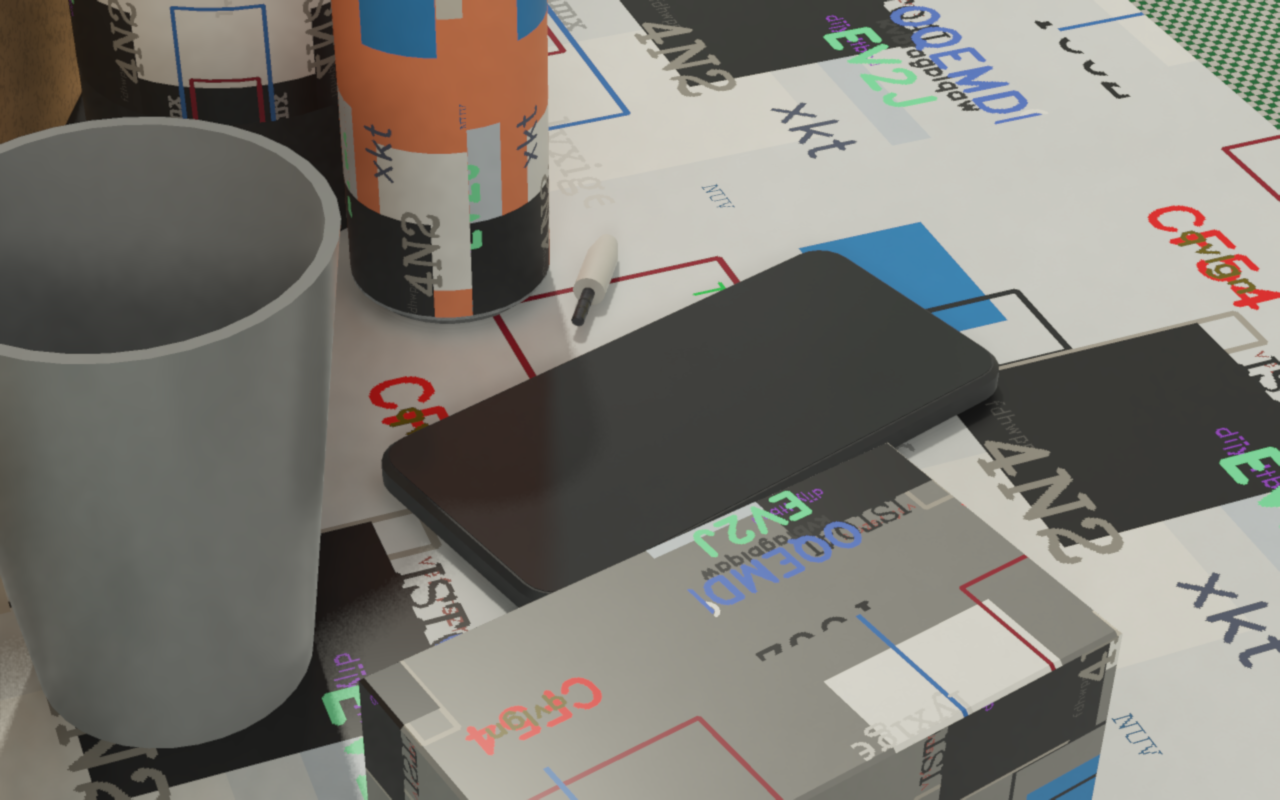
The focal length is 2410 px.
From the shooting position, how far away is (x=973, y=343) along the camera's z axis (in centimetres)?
61.1

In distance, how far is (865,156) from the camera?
69.7cm

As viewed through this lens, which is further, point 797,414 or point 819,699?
point 797,414

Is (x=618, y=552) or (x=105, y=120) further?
(x=618, y=552)

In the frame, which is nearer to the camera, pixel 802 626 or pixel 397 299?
pixel 802 626

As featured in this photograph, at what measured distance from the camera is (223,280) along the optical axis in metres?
0.51

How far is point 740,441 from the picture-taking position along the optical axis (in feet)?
1.90

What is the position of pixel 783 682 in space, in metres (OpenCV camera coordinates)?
(0.025, 0.049, 0.419)

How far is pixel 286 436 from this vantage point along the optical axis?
466mm

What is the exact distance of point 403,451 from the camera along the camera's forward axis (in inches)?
22.56

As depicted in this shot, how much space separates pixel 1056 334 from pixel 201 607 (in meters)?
0.25

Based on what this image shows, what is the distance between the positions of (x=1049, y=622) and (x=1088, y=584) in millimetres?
122

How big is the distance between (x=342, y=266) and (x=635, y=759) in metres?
0.27

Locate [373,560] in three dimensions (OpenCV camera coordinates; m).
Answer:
(-0.061, 0.037, 0.554)

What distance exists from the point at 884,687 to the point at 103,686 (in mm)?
170

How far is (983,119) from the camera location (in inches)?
28.11

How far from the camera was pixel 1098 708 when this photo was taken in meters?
0.44
